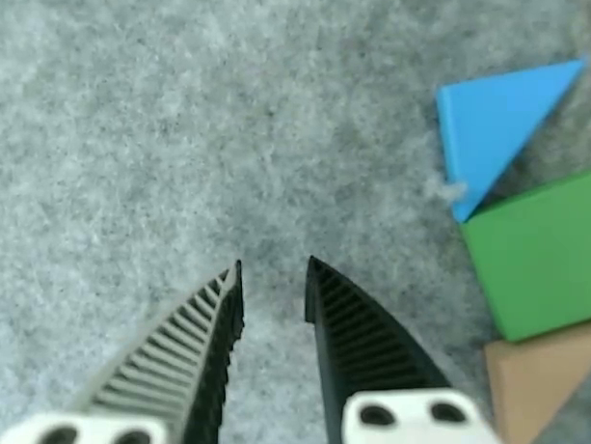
Could you work out the distance between the grey mat seen at (128, 132) and the spot at (185, 54)?
2.7 cm
Could you work out the distance between the spot at (206, 210) and the blue triangle seen at (494, 123)?
7.9 cm
Could you work out the distance between the spot at (548, 38) and the spot at (542, 363)?
8.4 cm
Could you work out the distance between the spot at (438, 225) and the spot at (213, 375)?
7.2 cm
depth of the grey mat seen at (128, 132)
12.4 cm
What's the range from the camera to the blue triangle seen at (494, 123)?
10.6 cm
Pick the nearer of the spot at (213, 375) and the spot at (548, 38).
the spot at (213, 375)
Estimate the camera's range to the spot at (542, 363).
11.5 cm
